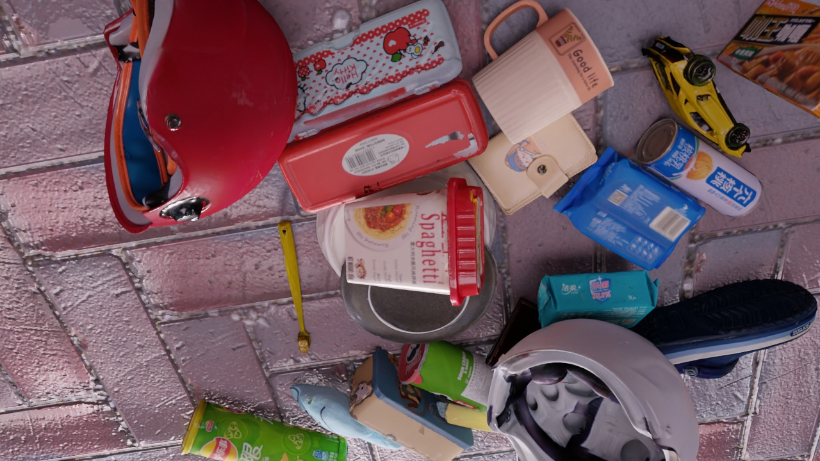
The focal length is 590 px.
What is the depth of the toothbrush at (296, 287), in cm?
71.2
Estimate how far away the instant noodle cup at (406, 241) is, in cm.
56.7
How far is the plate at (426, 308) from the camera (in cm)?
65.7
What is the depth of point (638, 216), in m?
0.624
